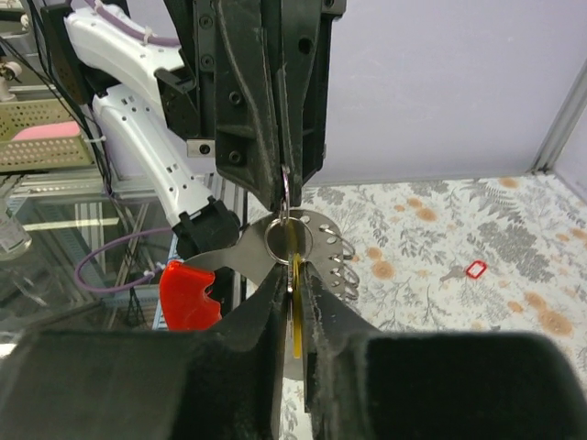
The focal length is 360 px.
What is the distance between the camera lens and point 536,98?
0.76 m

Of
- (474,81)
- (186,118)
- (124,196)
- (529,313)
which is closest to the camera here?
(186,118)

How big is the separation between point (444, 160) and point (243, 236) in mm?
823

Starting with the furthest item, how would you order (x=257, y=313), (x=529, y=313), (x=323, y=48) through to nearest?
(x=529, y=313) → (x=323, y=48) → (x=257, y=313)

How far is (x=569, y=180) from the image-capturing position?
81.3cm

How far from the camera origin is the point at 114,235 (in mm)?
690

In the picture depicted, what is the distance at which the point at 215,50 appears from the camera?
175 millimetres

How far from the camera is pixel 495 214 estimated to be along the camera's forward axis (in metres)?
0.72

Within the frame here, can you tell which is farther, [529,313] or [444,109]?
[444,109]

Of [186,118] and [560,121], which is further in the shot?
[560,121]

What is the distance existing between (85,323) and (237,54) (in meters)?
0.54

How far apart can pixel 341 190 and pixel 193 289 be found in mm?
652

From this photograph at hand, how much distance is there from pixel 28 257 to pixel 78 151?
28.7 cm

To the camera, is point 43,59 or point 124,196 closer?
point 43,59

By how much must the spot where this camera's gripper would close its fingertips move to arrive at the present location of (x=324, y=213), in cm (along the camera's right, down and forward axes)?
(5.6, -4.1, 57.6)

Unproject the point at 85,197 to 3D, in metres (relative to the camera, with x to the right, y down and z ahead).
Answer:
(-0.461, -0.058, 0.778)

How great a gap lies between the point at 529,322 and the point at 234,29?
587 mm

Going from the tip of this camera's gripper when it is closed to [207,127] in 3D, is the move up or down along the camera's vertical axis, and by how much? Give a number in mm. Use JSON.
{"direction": "up", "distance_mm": 73}

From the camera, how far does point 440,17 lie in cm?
64.3

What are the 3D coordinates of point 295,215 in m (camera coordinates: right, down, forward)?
(0.000, -0.003, 0.134)

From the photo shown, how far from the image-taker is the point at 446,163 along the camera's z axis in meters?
0.86

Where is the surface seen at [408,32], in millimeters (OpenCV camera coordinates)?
(206, -353, 655)

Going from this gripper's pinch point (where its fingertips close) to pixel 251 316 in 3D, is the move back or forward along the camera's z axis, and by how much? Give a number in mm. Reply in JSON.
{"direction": "back", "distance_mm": 61}

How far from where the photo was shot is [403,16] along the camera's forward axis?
637mm

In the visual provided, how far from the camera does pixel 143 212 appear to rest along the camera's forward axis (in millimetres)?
746

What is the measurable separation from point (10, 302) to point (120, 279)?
0.17 m

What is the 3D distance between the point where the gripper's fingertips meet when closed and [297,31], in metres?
0.11
